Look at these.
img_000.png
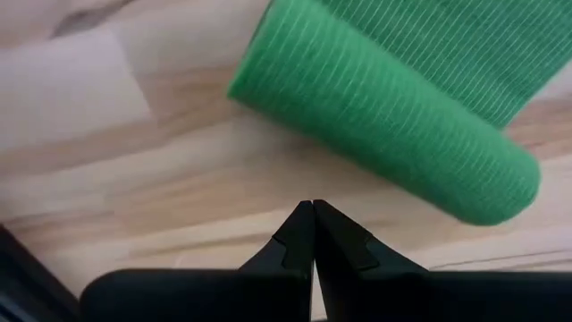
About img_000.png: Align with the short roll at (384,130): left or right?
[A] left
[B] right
B

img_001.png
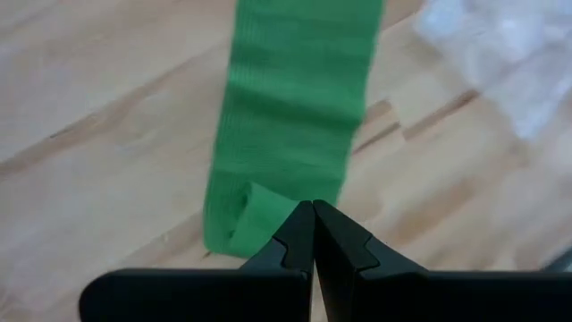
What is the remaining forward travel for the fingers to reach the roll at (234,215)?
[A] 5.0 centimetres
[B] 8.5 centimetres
B

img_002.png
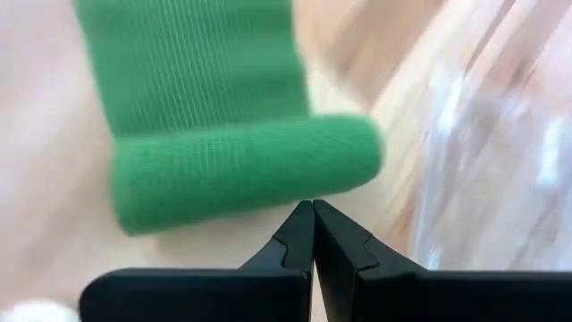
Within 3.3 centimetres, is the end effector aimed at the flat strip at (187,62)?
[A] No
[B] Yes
A

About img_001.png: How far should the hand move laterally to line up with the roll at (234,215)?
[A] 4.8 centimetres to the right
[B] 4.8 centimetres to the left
B

